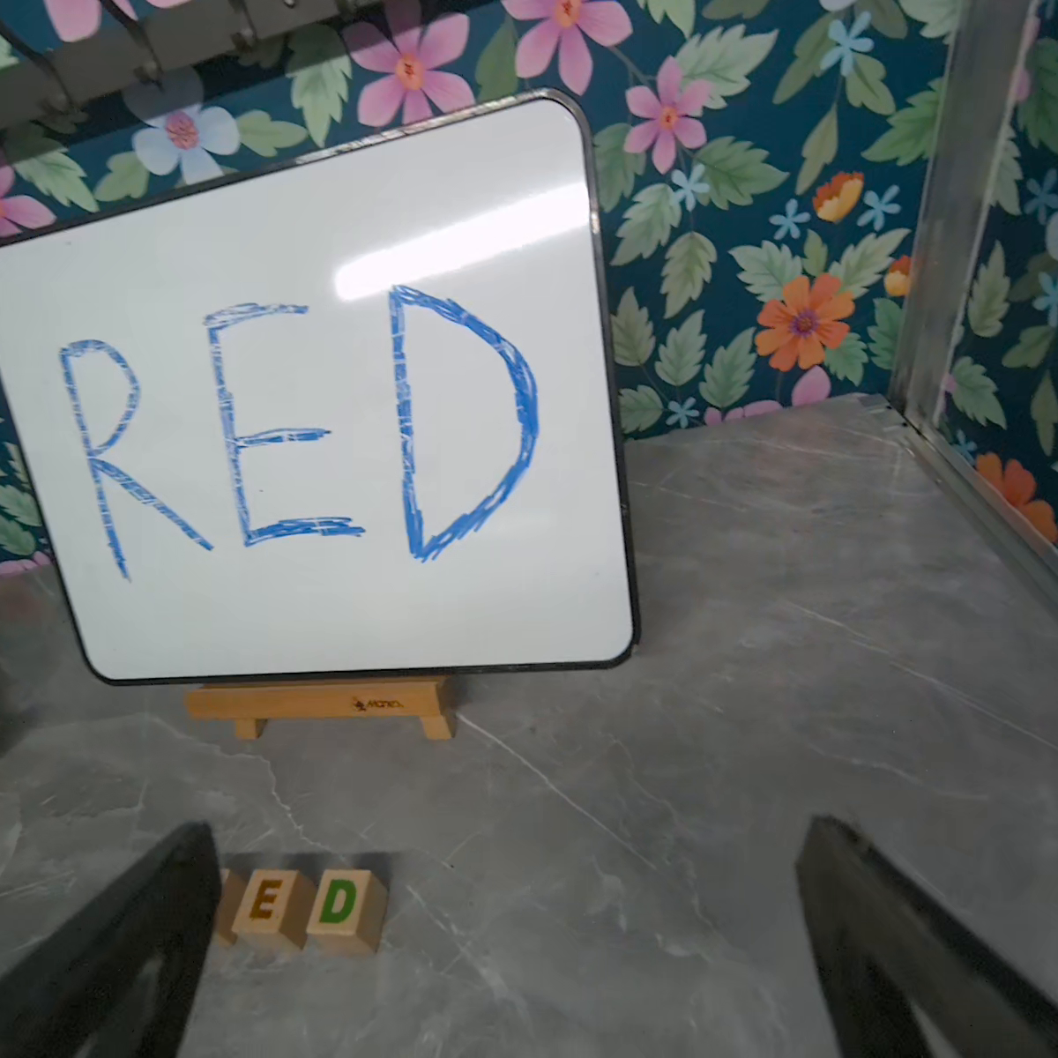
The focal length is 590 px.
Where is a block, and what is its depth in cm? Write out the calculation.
Pixel: (345, 923)
Edge pixels: (313, 904), (384, 918)
Size in pixels = sqrt((384 - 313)^2 + (918 - 904)^2) = 72 px
Physical size: about 3.9 cm
Depth = focal length * physical size / size in pixels = 590 * 3.9 / 72 = 32.0 cm
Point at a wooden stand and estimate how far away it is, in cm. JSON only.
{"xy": [250, 703], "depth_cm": 40.7}
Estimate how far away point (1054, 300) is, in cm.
41.1
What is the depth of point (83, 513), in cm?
40.8
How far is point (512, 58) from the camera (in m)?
0.425
